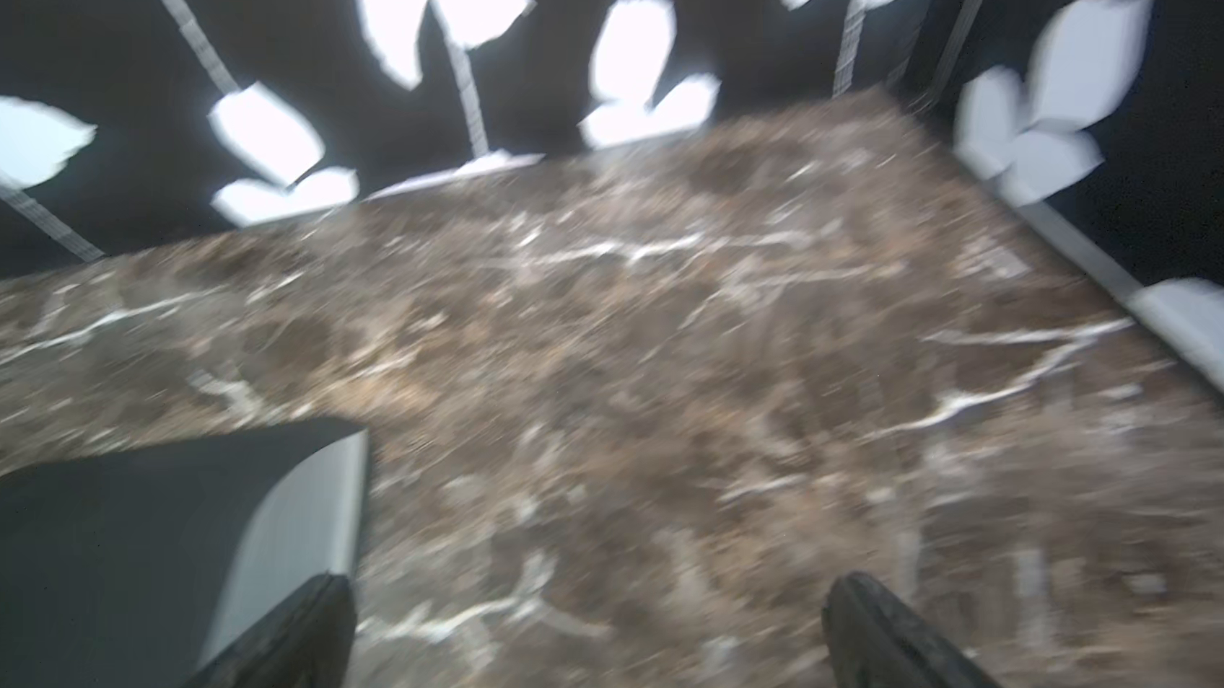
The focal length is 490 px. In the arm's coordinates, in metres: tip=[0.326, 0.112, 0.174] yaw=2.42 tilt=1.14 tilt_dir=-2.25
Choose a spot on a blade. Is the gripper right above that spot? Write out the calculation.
Blade: at (302, 528)
Spot straight below the gripper: (619, 673)
Offset right in the picture ≈ -0.175 m
Offset up in the picture ≈ 0.063 m
Picture right, in the arm's axes = (cos(yaw), sin(yaw)) = (cos(2.42), sin(2.42)) = (-0.751, 0.661)
Picture up, in the arm's axes = (-sin(yaw), cos(yaw)) = (-0.661, -0.751)
Move = offset right × picture right + offset up × picture up = -0.175 × (-0.751, 0.661) + 0.063 × (-0.661, -0.751) = (0.090, -0.163) m
New position = tip + move = (0.326, 0.112) + (0.090, -0.163) = (0.416, -0.051) m
Length of the move = √(0.090² + (-0.163)²) = 0.186 m
Lined up (within 0.02 m)? 0.186 ≥ 0.02, so no
